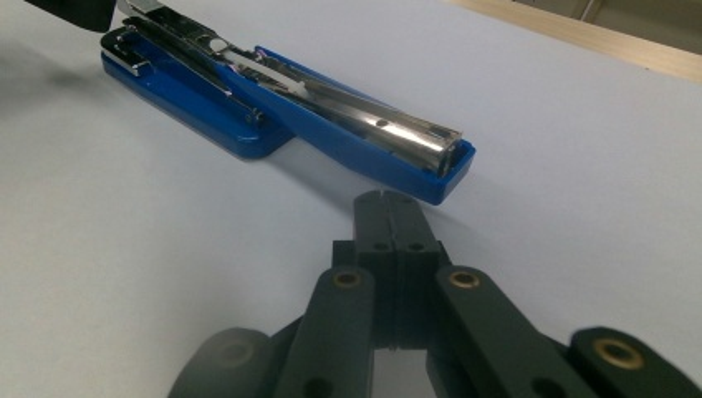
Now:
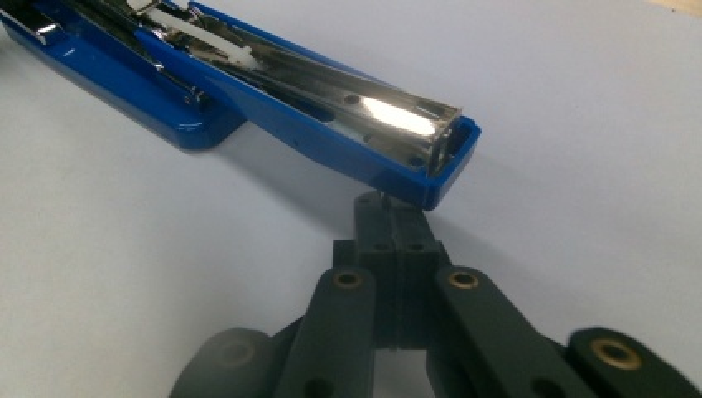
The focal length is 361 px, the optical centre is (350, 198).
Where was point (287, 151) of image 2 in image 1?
[324, 163]
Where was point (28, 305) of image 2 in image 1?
[119, 267]
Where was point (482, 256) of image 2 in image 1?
[484, 249]
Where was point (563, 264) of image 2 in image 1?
[552, 259]
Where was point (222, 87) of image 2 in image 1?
[281, 107]
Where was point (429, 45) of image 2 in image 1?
[441, 88]
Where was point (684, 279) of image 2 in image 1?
[654, 275]
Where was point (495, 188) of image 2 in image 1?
[495, 198]
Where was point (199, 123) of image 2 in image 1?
[256, 137]
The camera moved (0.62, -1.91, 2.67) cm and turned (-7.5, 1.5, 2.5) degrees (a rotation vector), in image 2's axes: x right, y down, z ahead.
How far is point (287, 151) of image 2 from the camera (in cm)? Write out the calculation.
Same point in image 1: (324, 163)
Lens distortion: small
Corrected for the turn = (324, 163) rotated by (7.5, -1.5, -2.5) degrees = (311, 116)
Parallax in y = 116 - 151 = -35 px
Pixels from centre = 116 - 198 = -82 px
Depth = (focal length * move down - pixels from centre * move ahead) / parallax = (361 * (-1.91) - (-82) * 2.67) / (-35) = (-689.51 - (-218.94)) / (-35) = -470.57 / (-35) = 13.4 cm
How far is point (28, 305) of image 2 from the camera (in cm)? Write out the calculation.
Same point in image 1: (119, 267)
Lens distortion: small
Corrected for the turn = (119, 267) rotated by (7.5, -1.5, -2.5) degrees = (112, 230)
Parallax in x = 112 - 28 = 84 px
Pixels from centre = 112 - 350 = -238 px
Depth = (focal length * move right - pixels from centre * move ahead) / parallax = (361 * 0.62 - (-238) * 2.67) / 84 = (223.82 - (-635.46)) / 84 = 859.28 / 84 = 10.2 cm
